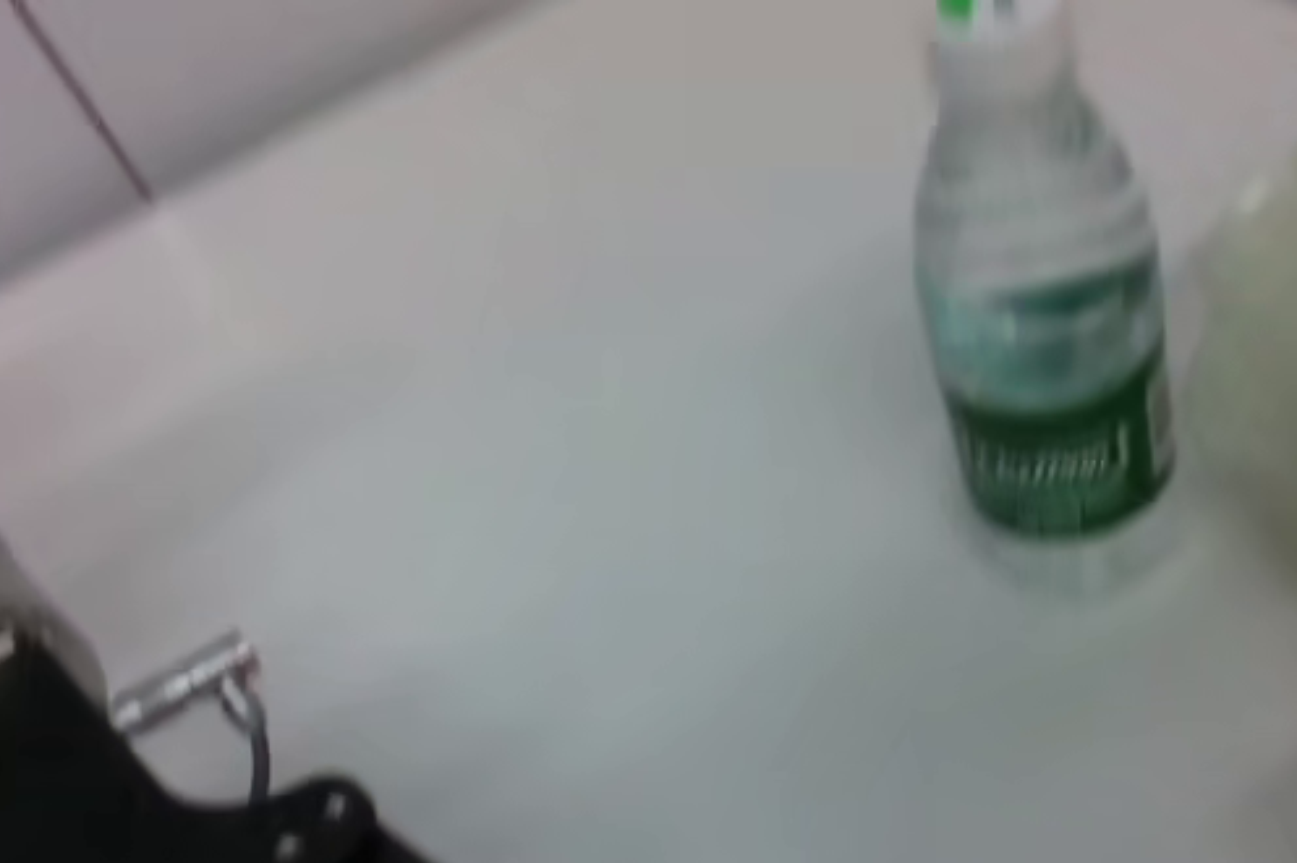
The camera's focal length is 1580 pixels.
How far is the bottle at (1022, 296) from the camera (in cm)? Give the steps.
True size ≈ 5.9 cm
Endpoints: (920, 309), (1162, 280)
Size in the image = √((1162 − 920)² + (309 − 280)²) = 244 px
Depth = focal length × true size ÷ size in the image = 1580 × 5.9 ÷ 244 = 38.2 cm
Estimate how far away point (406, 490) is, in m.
0.559
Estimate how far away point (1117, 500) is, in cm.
42.7
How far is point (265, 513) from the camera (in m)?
0.570
